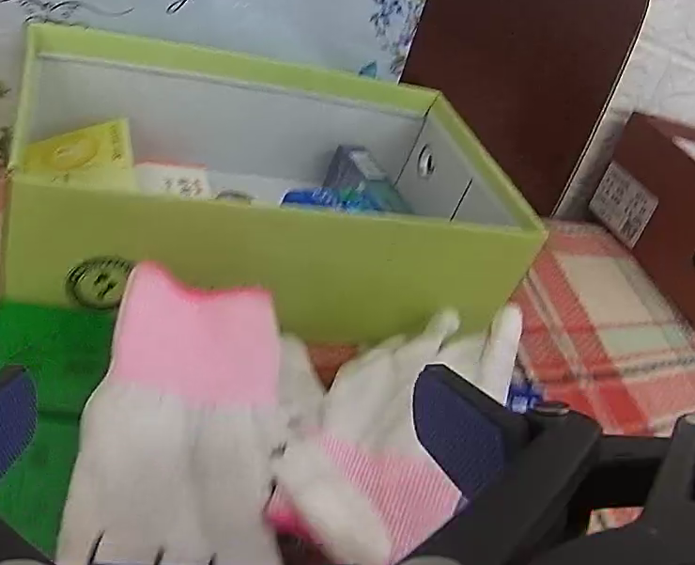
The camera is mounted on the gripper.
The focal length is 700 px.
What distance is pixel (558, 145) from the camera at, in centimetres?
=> 57 cm
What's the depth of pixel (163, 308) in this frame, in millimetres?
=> 262 mm
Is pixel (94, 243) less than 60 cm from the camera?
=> yep
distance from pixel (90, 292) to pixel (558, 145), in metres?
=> 0.42 m
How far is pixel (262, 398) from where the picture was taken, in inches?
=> 10 in
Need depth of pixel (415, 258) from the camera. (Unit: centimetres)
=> 35 cm
